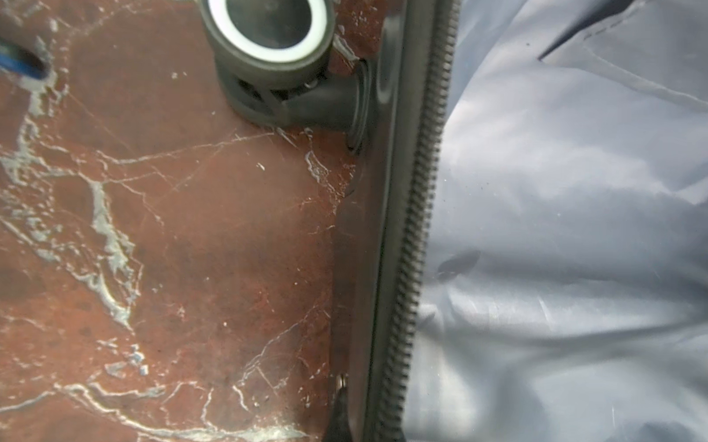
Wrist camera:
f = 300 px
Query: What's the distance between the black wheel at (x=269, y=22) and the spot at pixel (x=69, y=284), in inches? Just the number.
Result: 5.7
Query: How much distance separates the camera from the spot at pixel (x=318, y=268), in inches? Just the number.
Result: 6.7
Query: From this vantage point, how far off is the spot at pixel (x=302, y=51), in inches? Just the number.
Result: 5.0
